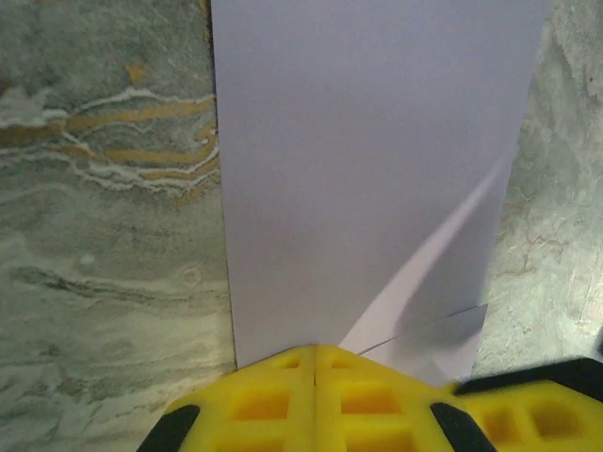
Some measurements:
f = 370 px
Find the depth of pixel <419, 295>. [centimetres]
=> In this image, the depth of pixel <419, 295> is roughly 12.0 centimetres.
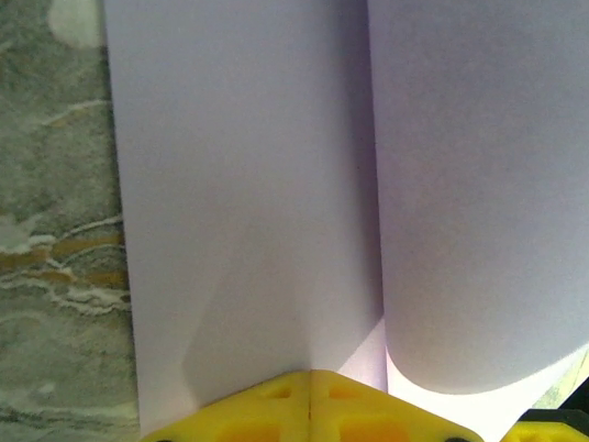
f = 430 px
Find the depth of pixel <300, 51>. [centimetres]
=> In this image, the depth of pixel <300, 51> is roughly 6.3 centimetres.
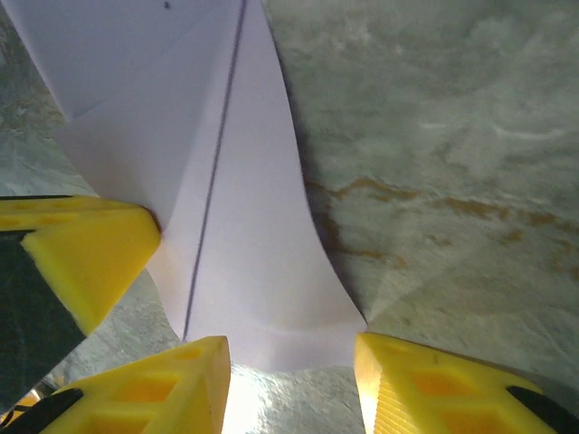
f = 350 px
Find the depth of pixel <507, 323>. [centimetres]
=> In this image, the depth of pixel <507, 323> is roughly 6.8 centimetres.
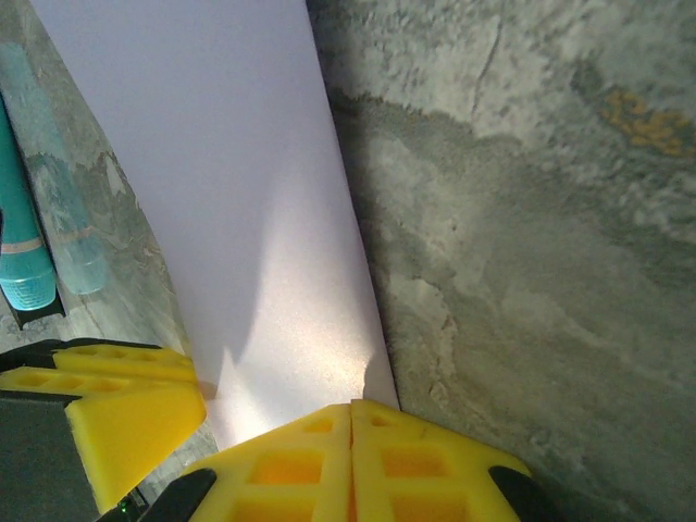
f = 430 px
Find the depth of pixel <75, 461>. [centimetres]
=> In this image, the depth of pixel <75, 461> is roughly 12.2 centimetres.
